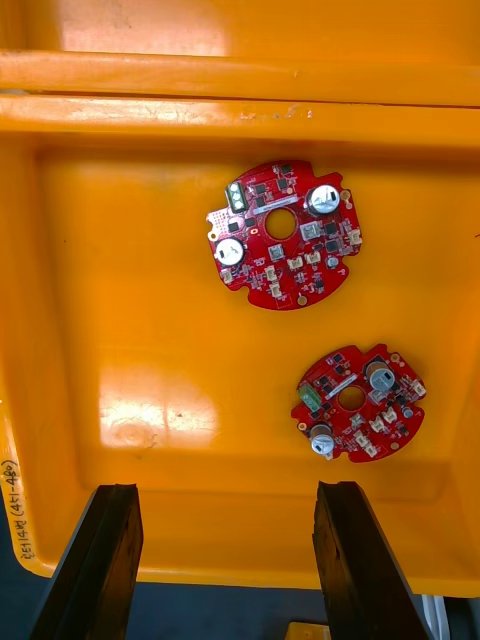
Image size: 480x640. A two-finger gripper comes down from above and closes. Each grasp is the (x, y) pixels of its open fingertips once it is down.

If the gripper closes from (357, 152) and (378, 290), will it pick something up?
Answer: No

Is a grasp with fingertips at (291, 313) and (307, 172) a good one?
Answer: Yes

